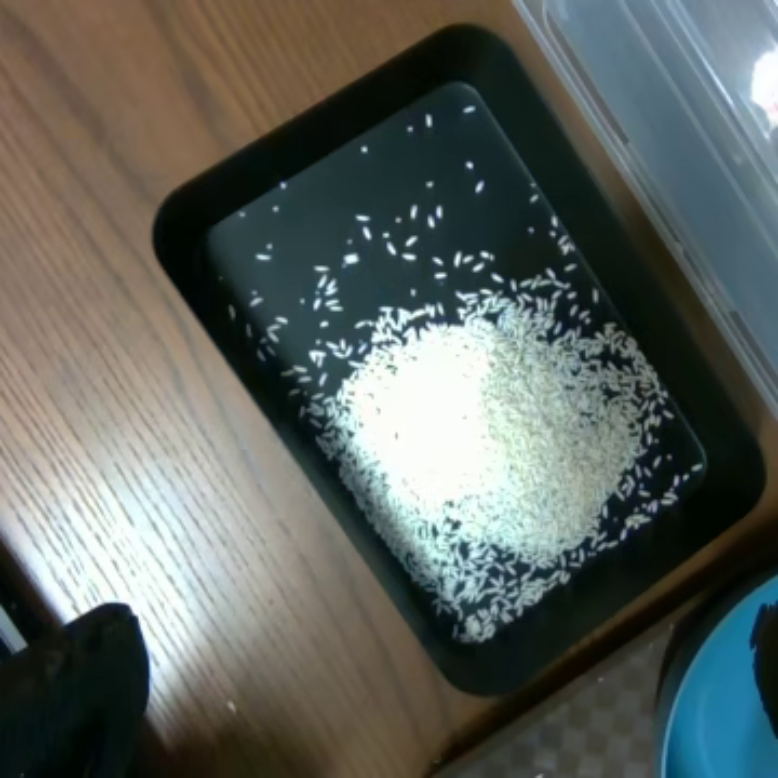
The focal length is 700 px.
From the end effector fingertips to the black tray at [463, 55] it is 12.6 in.
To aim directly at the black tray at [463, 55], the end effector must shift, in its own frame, up.
